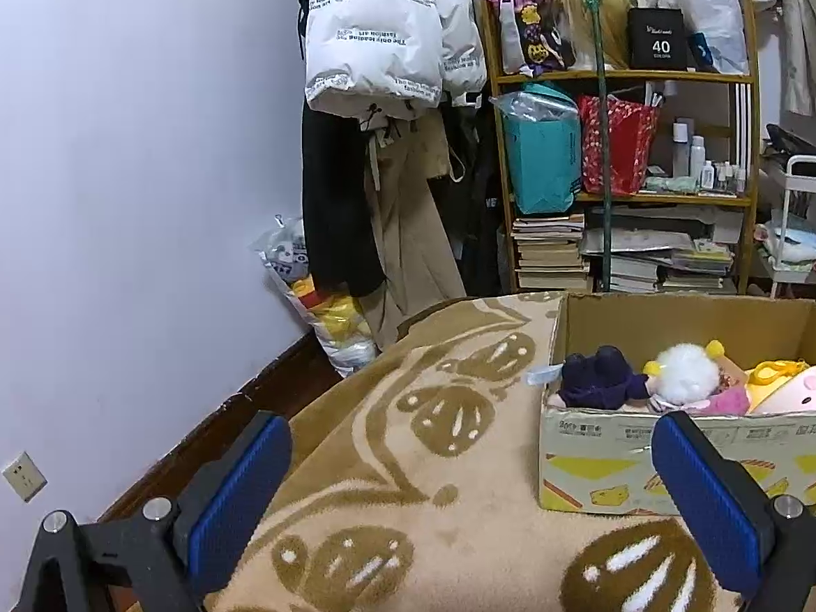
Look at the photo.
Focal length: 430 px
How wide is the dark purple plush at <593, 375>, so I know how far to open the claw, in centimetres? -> 4.6
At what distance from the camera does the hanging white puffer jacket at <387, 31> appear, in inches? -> 27.6
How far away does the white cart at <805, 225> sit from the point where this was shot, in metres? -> 0.898
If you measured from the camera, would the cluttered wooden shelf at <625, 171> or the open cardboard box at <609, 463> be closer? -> open cardboard box
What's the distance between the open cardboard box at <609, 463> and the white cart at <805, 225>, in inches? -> 42.6
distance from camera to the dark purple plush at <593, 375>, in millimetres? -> 235
